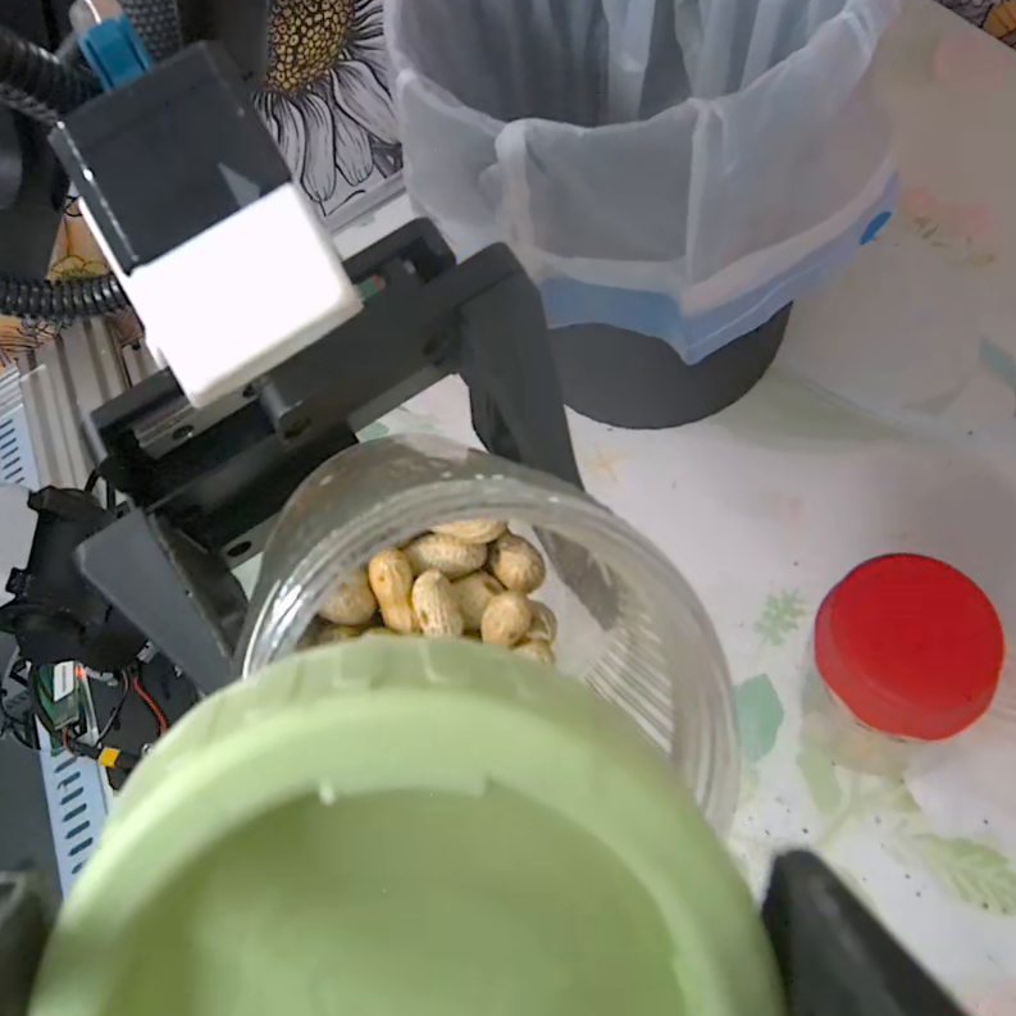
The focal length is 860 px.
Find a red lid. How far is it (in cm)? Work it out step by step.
Location: (905, 620)
Edge pixels: (850, 709), (974, 585)
Size in the image = √((974 − 850)² + (709 − 585)²) = 175 px
Actual size ≈ 7.2 cm
Distance from the camera = focal length × actual size / size in the image = 860 × 7.2 / 175 = 35.4 cm
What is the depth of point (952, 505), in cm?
50.7
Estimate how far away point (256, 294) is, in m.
0.138
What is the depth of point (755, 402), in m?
0.572
